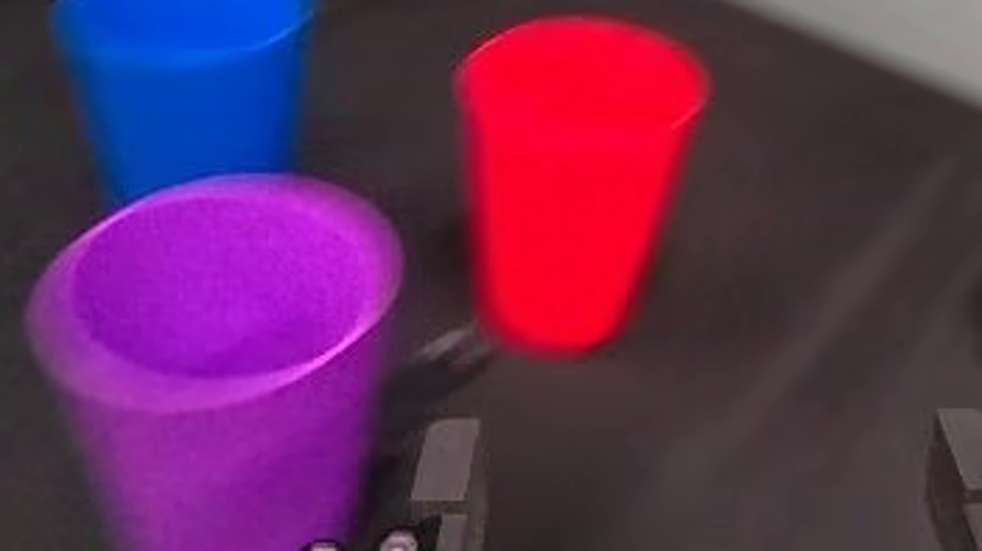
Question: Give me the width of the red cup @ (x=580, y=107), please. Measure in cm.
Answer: roughly 5.7 cm

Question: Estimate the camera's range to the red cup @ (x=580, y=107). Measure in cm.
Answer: roughly 34.1 cm

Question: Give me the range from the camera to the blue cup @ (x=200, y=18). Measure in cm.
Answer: roughly 33.9 cm

